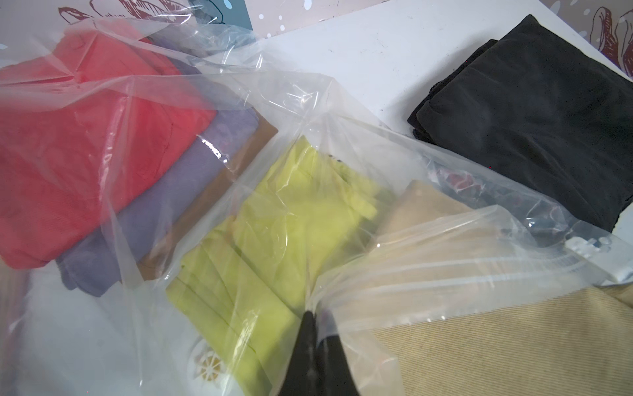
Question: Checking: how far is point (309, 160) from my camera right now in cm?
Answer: The depth is 24.3 cm.

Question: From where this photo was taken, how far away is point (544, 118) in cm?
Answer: It's roughly 27.5 cm from the lens.

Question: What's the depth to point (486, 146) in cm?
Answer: 26.1 cm from the camera.

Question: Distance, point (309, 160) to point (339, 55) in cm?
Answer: That's roughly 24.5 cm.

